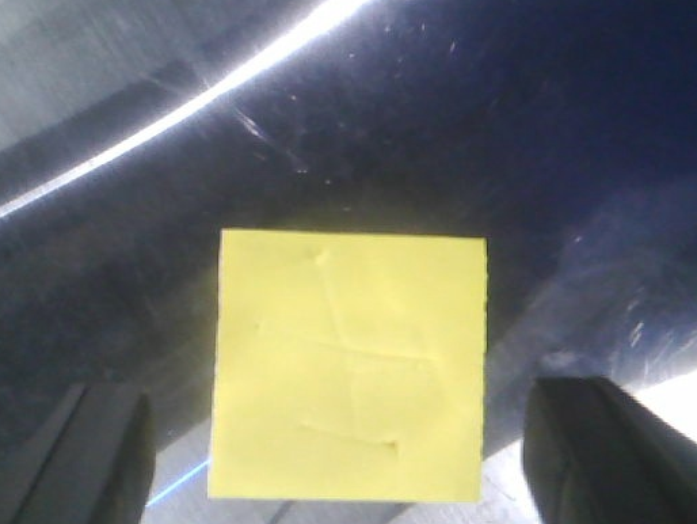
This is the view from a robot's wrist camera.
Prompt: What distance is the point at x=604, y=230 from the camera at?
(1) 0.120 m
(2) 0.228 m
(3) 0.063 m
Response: 2

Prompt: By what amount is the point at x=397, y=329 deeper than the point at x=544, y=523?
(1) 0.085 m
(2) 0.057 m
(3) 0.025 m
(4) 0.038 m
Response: 2

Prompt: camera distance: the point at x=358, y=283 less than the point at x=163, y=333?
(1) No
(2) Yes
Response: 2

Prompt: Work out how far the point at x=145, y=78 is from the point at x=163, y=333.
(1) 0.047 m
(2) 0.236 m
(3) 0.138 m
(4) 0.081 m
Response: 4

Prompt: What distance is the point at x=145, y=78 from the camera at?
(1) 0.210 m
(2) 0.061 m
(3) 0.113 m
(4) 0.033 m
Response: 1

